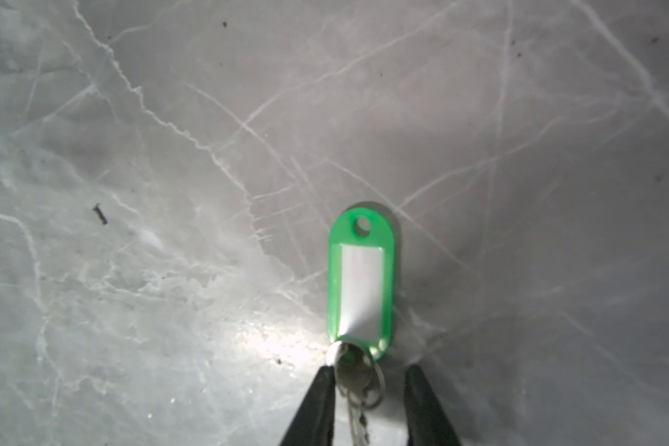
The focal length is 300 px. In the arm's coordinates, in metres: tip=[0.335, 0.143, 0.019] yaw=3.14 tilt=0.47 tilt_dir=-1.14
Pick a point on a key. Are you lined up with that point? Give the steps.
Key: pixel (357, 428)
Spot straight below the gripper: (364, 378)
Error right in the picture ≈ -0.003 m
Error up in the picture ≈ -0.019 m
Picture right, in the arm's axes = (cos(yaw), sin(yaw)) = (cos(3.14), sin(3.14)) = (-1.000, 0.002)
Picture up, in the arm's axes = (-sin(yaw), cos(yaw)) = (-0.002, -1.000)
Move = error right × picture right + error up × picture up = -0.003 × (-1.000, 0.002) + (-0.019) × (-0.002, -1.000) = (0.003, 0.019) m
Goal = tip + move = (0.335, 0.143) + (0.003, 0.019) = (0.338, 0.162) m
Length of the move = √(0.003² + 0.019²) = 0.019 m
Lined up (within 0.02 m)? 0.019 < 0.02, so yes
